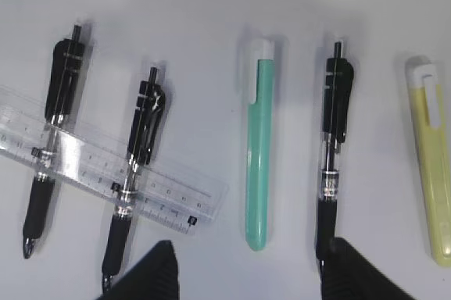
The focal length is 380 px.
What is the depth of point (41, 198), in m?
0.239
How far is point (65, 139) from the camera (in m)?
0.232
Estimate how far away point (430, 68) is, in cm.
21.9
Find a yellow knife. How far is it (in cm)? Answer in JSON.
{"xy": [434, 161], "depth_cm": 22.9}
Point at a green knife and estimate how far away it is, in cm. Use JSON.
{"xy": [259, 146], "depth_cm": 22.6}
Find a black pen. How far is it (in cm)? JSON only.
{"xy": [332, 168], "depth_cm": 23.2}
